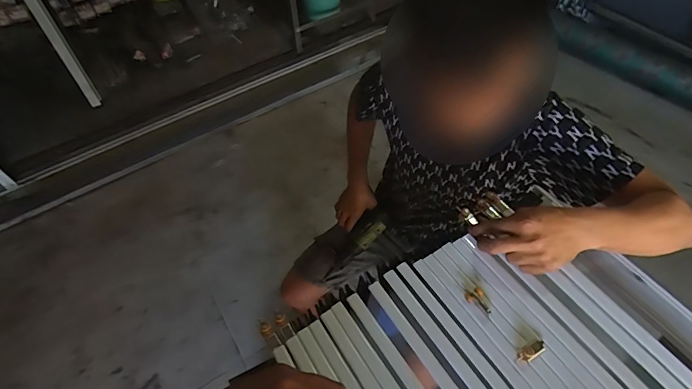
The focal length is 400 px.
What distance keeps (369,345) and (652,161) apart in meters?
2.140

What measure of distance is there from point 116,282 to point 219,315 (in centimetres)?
46.9

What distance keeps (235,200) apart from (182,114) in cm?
72.9

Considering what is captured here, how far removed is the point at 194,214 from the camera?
1.866 m

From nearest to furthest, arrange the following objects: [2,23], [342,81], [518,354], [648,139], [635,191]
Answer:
1. [518,354]
2. [635,191]
3. [2,23]
4. [648,139]
5. [342,81]

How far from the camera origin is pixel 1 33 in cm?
177.7

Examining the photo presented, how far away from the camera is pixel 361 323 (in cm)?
53.8

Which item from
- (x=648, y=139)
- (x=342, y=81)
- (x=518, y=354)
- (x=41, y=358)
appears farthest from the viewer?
(x=342, y=81)

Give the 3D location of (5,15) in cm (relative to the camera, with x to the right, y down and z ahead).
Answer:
(-143.6, -75.6, 170.4)

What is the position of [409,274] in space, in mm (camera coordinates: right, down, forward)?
(88, 111, 557)

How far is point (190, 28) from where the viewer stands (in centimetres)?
242.2

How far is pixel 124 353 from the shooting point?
5.056ft

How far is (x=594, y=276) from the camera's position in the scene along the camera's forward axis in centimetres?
64.2

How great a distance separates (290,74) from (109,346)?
5.855 feet

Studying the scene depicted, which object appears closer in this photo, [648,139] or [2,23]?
[2,23]

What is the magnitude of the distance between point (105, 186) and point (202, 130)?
55.3 centimetres

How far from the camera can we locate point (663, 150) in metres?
2.007

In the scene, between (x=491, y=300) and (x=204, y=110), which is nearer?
(x=491, y=300)

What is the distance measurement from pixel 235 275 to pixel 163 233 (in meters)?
0.421

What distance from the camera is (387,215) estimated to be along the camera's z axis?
43.03 inches

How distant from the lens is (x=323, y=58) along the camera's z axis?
2.672 metres

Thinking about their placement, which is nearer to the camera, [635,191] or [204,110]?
[635,191]

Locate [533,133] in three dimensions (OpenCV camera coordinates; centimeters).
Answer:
(32.3, -10.5, 69.8)
